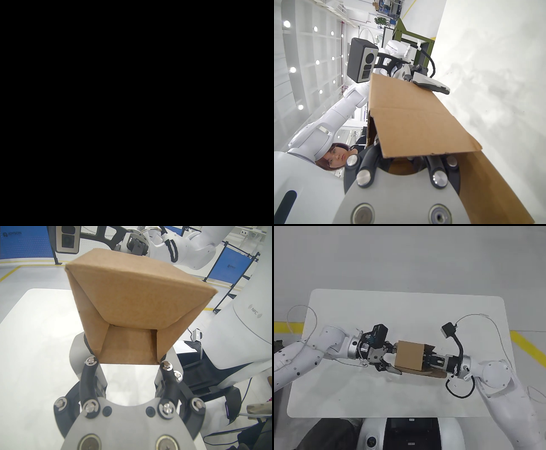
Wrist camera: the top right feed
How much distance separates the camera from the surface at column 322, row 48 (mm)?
Around 4206 mm.
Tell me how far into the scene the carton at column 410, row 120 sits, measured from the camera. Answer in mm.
Around 83 mm.
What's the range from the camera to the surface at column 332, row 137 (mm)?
Around 416 mm.
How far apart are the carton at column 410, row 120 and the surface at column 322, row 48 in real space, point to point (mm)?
Around 6096 mm.
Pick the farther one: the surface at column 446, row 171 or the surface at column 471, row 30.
The surface at column 471, row 30.
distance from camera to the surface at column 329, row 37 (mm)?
Around 4425 mm.
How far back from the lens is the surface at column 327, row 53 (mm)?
Around 4521 mm.
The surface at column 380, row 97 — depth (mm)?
Around 95 mm.
